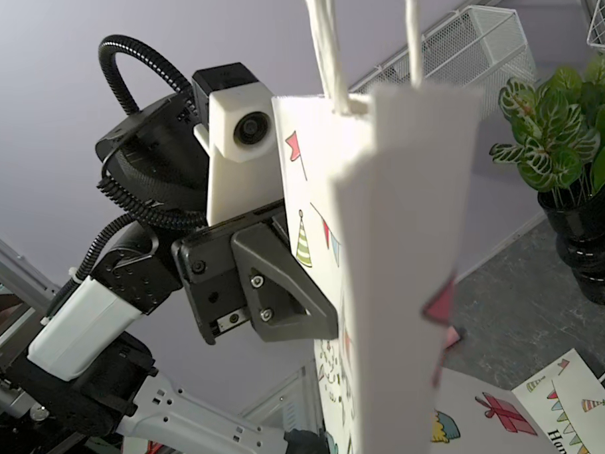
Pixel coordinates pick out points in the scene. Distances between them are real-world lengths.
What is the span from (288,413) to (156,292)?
1.967 feet

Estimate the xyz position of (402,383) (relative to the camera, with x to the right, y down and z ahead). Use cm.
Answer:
(1.3, 1.9, 5.7)

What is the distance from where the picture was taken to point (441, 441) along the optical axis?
0.512 ft

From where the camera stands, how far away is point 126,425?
1.744ft

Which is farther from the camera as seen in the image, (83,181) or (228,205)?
(83,181)

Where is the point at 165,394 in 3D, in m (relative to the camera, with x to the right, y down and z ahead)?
(-0.150, 0.177, 0.547)

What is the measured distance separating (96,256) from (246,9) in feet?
1.48

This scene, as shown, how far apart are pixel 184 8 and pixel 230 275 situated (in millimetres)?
549

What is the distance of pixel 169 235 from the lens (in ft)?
1.09

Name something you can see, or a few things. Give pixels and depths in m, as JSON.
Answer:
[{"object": "bag", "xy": [399, 310], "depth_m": 0.056}, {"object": "black vase", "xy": [602, 251], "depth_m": 0.536}]

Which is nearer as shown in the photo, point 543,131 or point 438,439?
point 438,439

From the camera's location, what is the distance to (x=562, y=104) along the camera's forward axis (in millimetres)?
478

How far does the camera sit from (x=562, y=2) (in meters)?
0.68

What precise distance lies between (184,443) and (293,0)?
57.5 cm

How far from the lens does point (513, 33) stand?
1.852 feet

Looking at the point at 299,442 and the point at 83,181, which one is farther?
the point at 83,181

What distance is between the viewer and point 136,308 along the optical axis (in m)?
0.38

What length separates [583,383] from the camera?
517 millimetres
